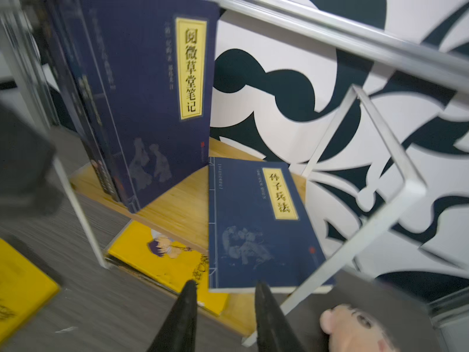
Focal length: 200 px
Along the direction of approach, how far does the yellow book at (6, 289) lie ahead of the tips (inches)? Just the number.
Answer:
5.5
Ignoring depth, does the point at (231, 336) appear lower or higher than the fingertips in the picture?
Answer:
lower
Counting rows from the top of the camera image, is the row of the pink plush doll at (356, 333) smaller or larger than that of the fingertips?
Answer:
larger
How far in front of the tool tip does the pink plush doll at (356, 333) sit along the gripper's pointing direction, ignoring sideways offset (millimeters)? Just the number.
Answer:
113
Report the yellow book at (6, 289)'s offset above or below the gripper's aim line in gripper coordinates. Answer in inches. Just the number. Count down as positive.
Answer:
7.5
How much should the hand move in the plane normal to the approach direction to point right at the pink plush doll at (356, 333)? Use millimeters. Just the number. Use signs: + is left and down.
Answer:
-204, 260
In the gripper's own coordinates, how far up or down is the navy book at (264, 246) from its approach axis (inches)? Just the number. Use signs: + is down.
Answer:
3.0
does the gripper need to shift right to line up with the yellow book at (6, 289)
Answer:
no
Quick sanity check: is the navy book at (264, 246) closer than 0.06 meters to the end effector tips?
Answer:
no
